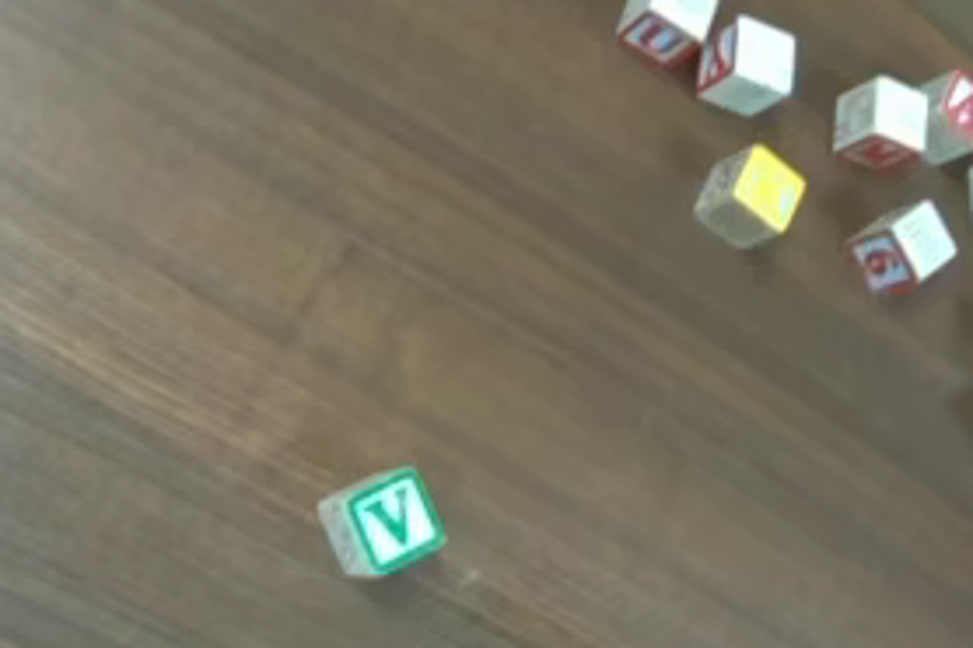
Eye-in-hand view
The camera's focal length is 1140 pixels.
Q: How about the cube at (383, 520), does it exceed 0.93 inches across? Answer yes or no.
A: yes
